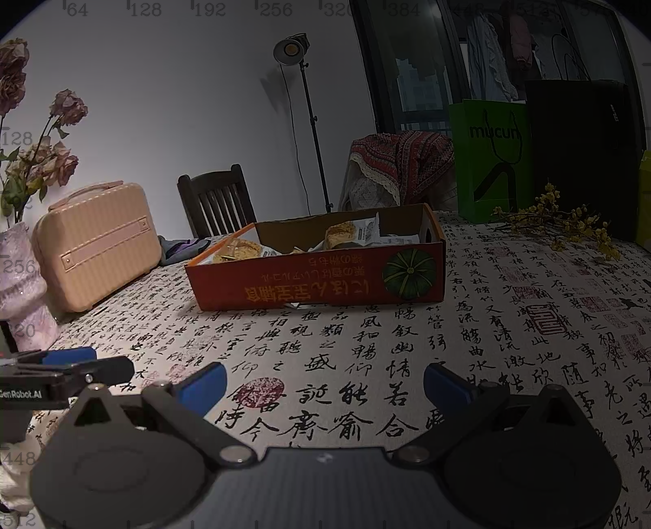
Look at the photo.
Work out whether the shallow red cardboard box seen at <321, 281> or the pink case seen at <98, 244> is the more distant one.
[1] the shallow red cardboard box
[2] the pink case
2
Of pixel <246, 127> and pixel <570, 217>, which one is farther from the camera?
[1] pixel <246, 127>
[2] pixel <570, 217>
1
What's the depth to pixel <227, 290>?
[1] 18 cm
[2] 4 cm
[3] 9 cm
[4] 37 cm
4
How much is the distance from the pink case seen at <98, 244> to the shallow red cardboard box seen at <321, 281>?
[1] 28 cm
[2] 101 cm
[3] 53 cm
3
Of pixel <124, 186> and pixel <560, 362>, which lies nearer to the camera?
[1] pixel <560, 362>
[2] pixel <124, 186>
1
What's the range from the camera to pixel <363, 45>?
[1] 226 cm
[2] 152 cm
2
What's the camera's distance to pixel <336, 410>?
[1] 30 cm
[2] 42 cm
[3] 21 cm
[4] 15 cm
3
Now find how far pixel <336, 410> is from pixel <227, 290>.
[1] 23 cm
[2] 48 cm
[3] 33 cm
1
